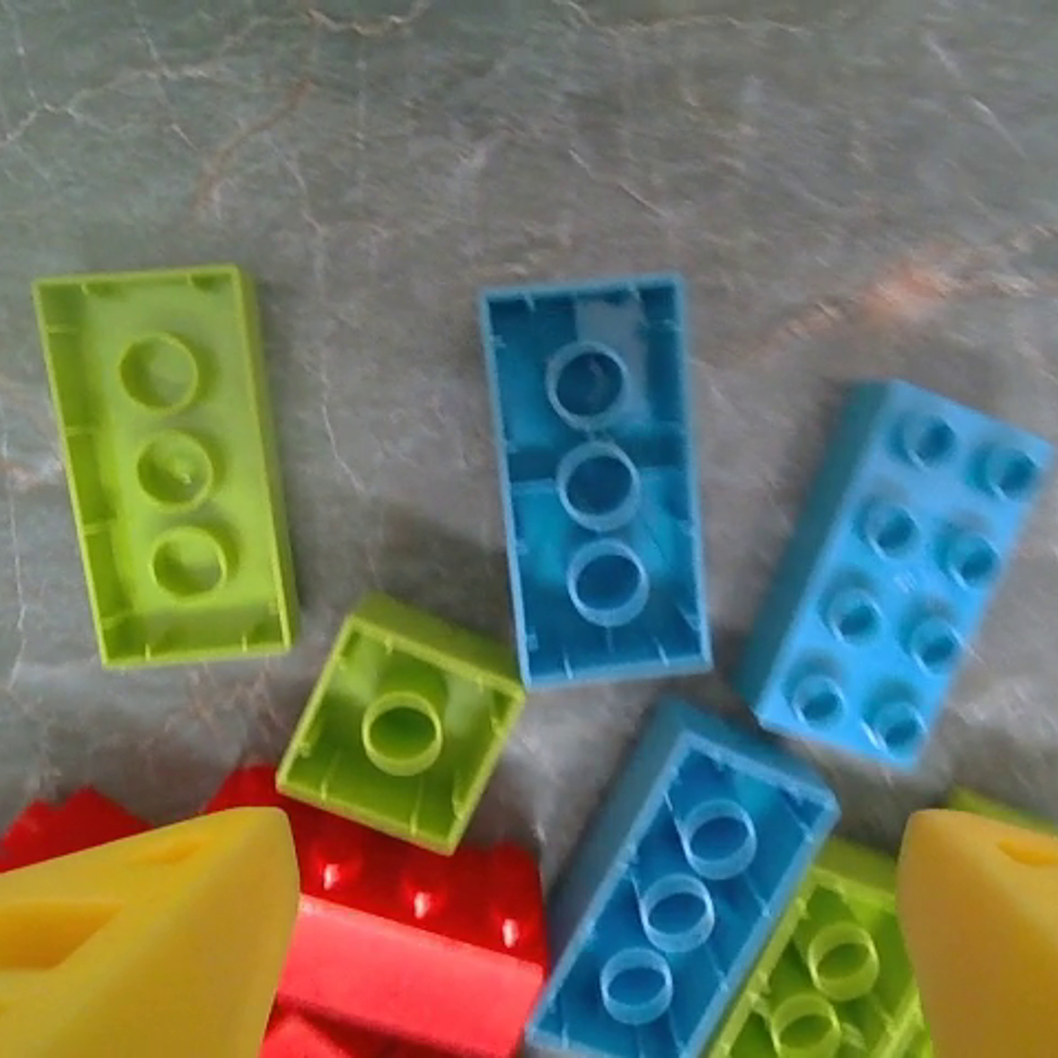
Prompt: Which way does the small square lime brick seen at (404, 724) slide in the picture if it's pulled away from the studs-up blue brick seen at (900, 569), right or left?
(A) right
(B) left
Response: B

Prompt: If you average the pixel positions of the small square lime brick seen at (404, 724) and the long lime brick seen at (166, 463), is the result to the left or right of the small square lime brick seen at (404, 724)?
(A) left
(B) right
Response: A

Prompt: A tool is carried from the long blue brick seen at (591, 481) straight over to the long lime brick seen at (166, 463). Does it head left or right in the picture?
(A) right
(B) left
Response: B

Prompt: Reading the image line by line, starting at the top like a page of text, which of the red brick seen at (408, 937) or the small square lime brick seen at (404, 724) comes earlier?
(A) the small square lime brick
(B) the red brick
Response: A

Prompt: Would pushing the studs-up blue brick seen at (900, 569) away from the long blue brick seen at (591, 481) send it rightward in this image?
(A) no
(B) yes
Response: B

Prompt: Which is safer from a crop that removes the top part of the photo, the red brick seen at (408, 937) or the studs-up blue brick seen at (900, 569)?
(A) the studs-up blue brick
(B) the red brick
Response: B

